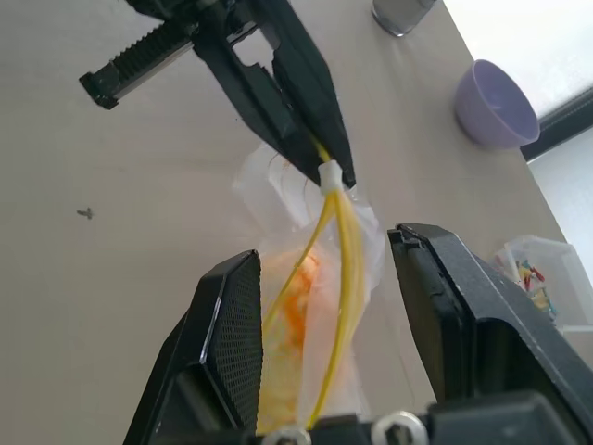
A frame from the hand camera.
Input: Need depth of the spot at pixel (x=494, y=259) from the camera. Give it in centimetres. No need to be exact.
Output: 43 centimetres.
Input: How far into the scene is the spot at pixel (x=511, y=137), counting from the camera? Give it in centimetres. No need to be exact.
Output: 50 centimetres.
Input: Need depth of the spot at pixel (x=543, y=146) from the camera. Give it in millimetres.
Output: 777 millimetres.
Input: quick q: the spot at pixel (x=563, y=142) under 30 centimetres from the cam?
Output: Nope.
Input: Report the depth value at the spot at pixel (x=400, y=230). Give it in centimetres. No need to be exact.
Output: 9 centimetres.
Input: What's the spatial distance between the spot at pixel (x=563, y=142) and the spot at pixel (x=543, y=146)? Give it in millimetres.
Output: 36 millimetres.
